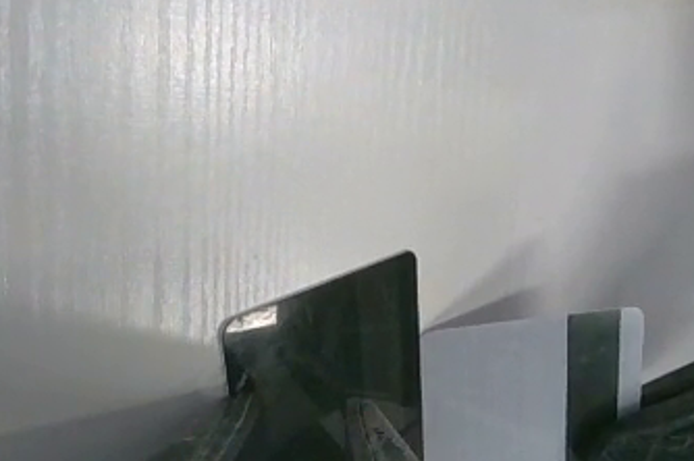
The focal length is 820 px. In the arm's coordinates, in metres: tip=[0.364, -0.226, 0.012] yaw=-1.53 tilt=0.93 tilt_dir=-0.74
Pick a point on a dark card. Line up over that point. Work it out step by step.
Dark card: pixel (331, 335)
Where the gripper would land: (269, 397)
Gap right in the picture ~ 0.016 m
Gap up in the picture ~ 0.009 m
Picture right, in the arm's axes = (cos(yaw), sin(yaw)) = (cos(-1.53), sin(-1.53)) = (0.041, -0.999)
Picture up, in the arm's axes = (-sin(yaw), cos(yaw)) = (0.999, 0.041)
Move = gap right * picture right + gap up * picture up = 0.016 * (0.041, -0.999) + 0.009 * (0.999, 0.041) = (0.010, -0.016) m
Target = tip + move = (0.364, -0.226) + (0.010, -0.016) = (0.374, -0.242) m
Distance to move = sqrt(0.010**2 + (-0.016)**2) = 0.019 m
Lined up already (within 0.02 m)? 0.019 < 0.02, so yes
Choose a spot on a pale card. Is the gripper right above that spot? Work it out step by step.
Pale card: pixel (528, 416)
Where the gripper would land: (269, 397)
Gap right in the picture ~ 0.069 m
Gap up in the picture ~ -0.020 m
Picture right, in the arm's axes = (cos(yaw), sin(yaw)) = (cos(-1.53), sin(-1.53)) = (0.041, -0.999)
Picture up, in the arm's axes = (-sin(yaw), cos(yaw)) = (0.999, 0.041)
Move = gap right * picture right + gap up * picture up = 0.069 * (0.041, -0.999) + (-0.020) * (0.999, 0.041) = (-0.017, -0.070) m
Target = tip + move = (0.364, -0.226) + (-0.017, -0.070) = (0.347, -0.296) m
Distance to move = sqrt((-0.017)**2 + (-0.070)**2) = 0.072 m
Lined up (within 0.02 m)? 0.072 >= 0.02, so no
